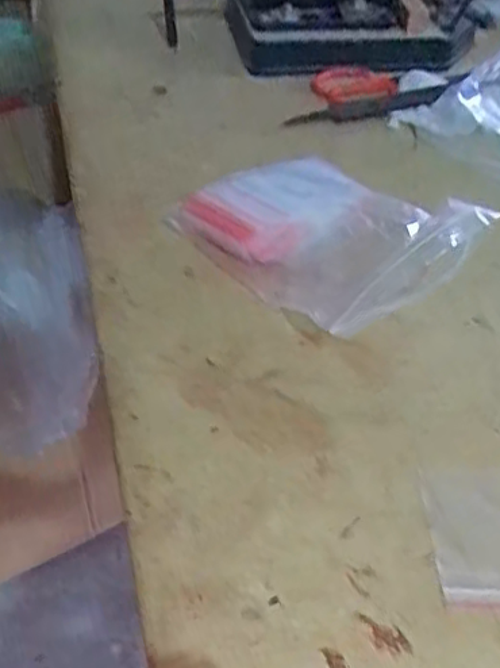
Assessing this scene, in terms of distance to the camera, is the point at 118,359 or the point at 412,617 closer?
the point at 412,617

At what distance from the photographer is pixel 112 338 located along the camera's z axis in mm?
459

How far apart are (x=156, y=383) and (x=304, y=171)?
22.0 cm

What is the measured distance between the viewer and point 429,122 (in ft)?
2.26

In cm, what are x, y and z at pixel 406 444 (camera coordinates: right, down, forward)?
(8.5, 6.0, 41.2)

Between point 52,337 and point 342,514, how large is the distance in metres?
0.51

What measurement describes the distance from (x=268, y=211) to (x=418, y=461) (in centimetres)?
21.4

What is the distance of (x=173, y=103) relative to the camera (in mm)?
778

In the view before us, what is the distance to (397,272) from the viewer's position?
0.44 metres

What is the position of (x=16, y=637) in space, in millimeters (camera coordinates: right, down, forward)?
(-317, 412, 1026)

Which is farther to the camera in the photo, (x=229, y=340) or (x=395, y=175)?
(x=395, y=175)

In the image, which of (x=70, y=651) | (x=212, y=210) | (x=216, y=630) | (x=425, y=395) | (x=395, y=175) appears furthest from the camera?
(x=70, y=651)

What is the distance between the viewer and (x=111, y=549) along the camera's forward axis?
1.22m

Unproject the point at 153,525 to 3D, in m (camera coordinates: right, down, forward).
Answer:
(-0.045, 0.088, 0.350)

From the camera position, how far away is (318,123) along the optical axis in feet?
2.30

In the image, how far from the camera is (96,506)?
1094mm

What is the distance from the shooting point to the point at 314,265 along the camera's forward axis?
51.7cm

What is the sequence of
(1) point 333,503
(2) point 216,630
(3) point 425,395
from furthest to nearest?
(3) point 425,395, (1) point 333,503, (2) point 216,630

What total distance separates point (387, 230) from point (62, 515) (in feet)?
2.40

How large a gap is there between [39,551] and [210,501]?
853mm

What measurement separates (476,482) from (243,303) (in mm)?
176

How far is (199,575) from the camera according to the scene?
33.6 centimetres

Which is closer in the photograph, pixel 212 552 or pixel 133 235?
pixel 212 552
